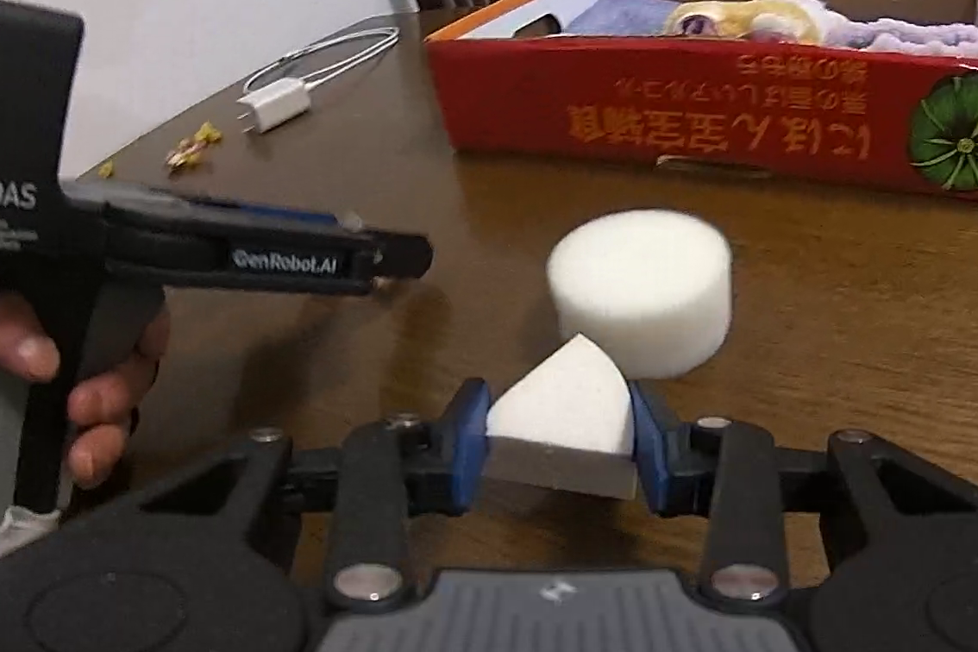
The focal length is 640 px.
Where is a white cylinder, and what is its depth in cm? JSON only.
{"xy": [642, 280], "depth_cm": 19.4}
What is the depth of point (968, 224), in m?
0.239
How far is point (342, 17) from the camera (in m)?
0.848
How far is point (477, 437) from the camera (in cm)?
11.8
